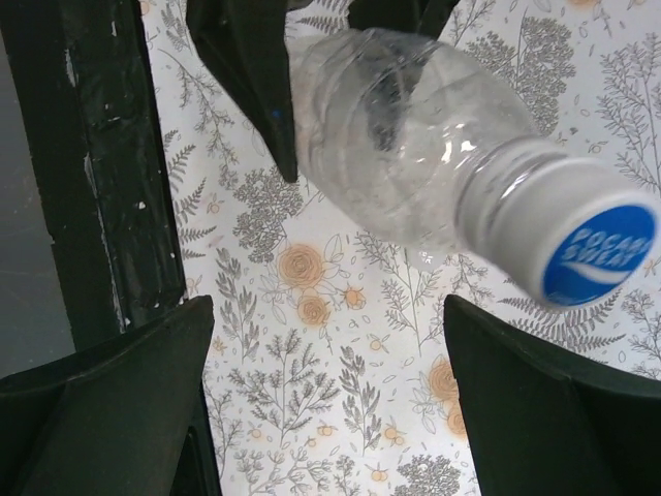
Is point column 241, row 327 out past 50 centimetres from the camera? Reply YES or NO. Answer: NO.
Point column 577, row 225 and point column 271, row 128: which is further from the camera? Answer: Point column 271, row 128.
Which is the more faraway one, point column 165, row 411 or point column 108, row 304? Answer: Point column 108, row 304.
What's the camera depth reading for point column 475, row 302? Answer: 35.1 centimetres.
